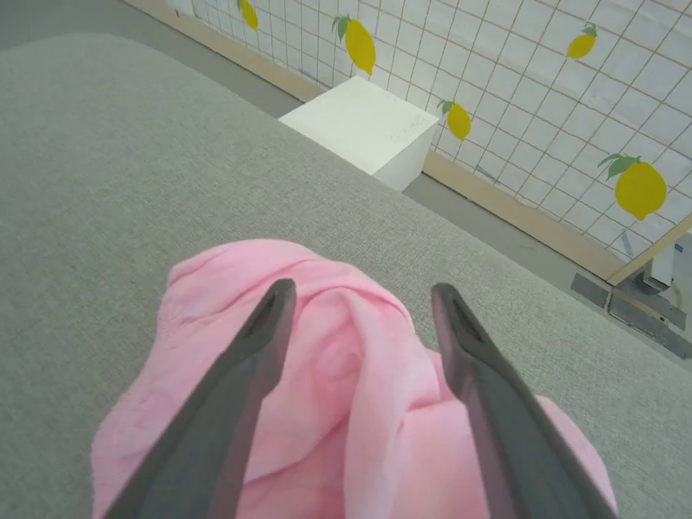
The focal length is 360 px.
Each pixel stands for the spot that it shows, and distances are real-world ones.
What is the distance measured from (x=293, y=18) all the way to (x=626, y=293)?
0.932 metres

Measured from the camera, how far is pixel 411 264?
240mm

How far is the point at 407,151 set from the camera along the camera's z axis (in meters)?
0.684

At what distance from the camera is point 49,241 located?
21.2cm

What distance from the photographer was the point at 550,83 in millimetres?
564

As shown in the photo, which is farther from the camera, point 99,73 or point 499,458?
point 99,73

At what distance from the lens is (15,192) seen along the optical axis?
0.233 metres

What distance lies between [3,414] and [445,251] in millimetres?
259

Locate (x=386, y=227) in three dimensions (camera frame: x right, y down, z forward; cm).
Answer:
(3.0, -2.3, 25.8)

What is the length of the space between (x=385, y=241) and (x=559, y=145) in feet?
1.757

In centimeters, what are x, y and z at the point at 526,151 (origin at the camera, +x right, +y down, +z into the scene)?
(33.7, -20.2, 65.6)

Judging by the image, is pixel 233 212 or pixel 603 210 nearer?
pixel 233 212

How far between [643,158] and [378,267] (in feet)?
1.867

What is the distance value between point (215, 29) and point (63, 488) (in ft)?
3.815

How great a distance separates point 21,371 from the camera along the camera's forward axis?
0.168 m

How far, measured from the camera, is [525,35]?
54.7 cm

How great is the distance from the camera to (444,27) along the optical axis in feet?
2.015

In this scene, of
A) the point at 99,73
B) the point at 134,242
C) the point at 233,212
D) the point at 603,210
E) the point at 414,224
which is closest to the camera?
the point at 134,242

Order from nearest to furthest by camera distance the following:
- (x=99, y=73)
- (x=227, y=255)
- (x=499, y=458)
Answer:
(x=499, y=458) → (x=227, y=255) → (x=99, y=73)

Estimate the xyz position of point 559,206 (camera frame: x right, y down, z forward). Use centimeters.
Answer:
(41.4, -10.2, 68.0)

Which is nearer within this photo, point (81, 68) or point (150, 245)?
point (150, 245)

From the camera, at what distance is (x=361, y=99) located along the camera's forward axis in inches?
29.42
